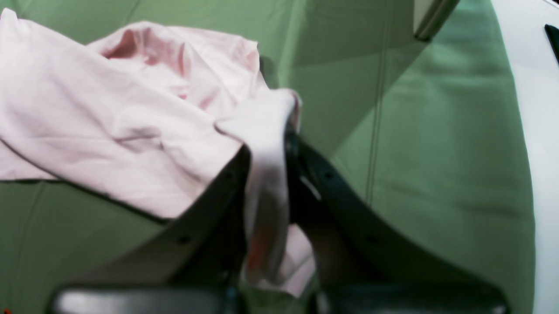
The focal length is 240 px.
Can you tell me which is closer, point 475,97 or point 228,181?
point 228,181

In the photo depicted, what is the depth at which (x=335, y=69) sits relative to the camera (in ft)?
1.055

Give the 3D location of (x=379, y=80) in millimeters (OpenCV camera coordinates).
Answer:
(129, -101, 312)

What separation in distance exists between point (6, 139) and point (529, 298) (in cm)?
58.7

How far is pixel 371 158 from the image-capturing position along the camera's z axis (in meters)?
0.276

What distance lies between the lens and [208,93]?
0.883ft

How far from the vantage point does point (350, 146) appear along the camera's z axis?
0.282 meters

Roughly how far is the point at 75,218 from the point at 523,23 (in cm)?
64.3

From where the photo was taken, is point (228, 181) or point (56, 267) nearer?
point (228, 181)

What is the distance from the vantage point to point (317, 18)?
355 millimetres

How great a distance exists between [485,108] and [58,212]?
0.514 meters

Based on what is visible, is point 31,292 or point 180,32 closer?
point 31,292

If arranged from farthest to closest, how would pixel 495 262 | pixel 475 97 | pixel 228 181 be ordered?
pixel 475 97 > pixel 495 262 > pixel 228 181

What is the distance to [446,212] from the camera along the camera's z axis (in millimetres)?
251

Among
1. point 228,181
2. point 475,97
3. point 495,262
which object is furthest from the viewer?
point 475,97

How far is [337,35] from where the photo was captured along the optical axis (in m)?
0.341

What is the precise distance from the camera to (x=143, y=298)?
3.7 cm

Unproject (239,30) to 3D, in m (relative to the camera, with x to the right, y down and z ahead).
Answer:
(-0.061, -0.188, 0.352)

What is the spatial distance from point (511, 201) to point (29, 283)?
50.6 centimetres

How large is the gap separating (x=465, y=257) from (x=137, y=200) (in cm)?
33.4

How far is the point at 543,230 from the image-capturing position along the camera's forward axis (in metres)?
0.242

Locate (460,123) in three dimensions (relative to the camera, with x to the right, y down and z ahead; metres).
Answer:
(0.217, -0.041, 0.287)

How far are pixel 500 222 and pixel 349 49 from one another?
270 millimetres
